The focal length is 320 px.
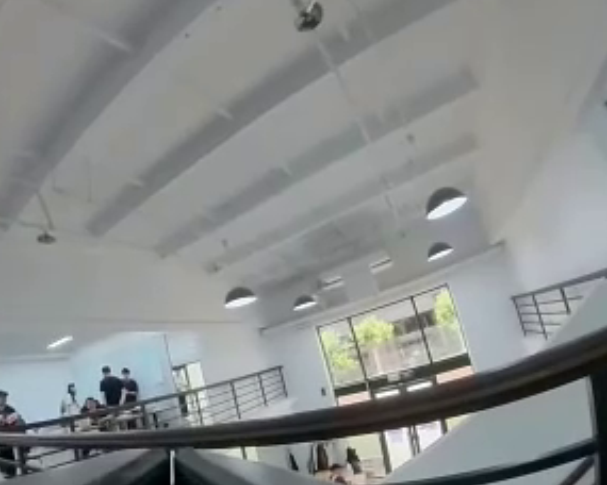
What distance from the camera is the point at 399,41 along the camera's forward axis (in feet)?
12.36

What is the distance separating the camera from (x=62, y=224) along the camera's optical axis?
4.27 metres

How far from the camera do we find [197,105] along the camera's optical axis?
3565mm

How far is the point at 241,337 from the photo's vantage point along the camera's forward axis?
7284 mm

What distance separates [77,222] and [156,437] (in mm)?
4814

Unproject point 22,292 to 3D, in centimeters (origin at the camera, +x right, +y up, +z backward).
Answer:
(-391.4, -61.1, -335.2)

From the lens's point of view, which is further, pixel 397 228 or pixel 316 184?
pixel 397 228

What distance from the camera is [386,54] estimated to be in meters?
3.91

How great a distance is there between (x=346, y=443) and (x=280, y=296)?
196.12 inches

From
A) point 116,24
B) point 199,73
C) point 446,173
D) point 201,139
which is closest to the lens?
point 116,24

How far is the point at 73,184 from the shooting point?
11.862ft

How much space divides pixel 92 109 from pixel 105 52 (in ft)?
1.92

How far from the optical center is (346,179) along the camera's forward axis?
20.455ft

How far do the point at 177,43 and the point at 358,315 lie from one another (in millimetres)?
7083

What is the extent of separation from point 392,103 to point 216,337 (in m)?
5.53

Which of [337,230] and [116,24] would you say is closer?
[116,24]

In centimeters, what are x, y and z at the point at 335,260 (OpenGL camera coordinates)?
(78.1, -43.1, -824.5)

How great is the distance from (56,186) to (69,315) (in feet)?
6.76

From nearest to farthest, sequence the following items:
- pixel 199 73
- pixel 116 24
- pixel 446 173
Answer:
1. pixel 116 24
2. pixel 199 73
3. pixel 446 173

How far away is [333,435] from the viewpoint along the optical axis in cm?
77.8

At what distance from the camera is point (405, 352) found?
314.74 inches

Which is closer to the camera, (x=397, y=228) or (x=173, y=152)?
(x=173, y=152)

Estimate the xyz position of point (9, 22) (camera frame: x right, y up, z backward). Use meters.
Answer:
(-1.954, 1.840, -1.562)
